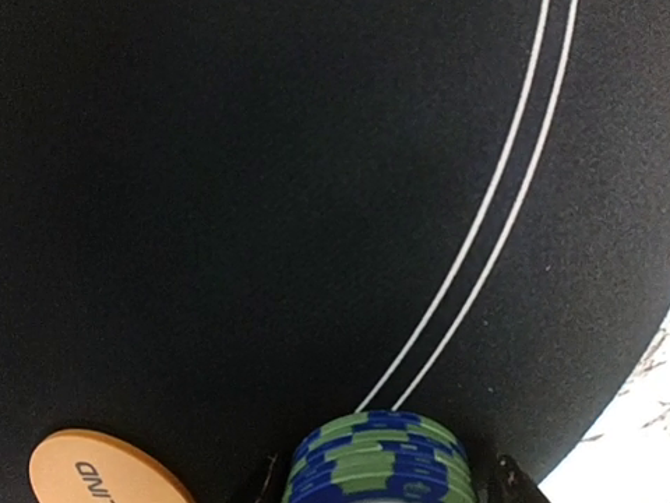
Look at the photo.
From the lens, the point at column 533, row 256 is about 8.1cm away.
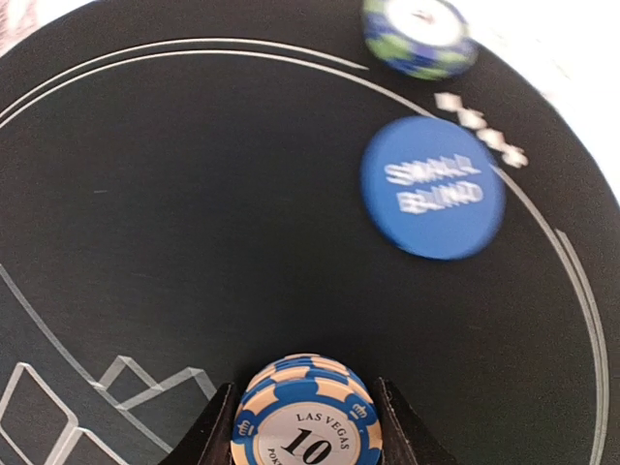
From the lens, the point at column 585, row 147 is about 11.3cm away.
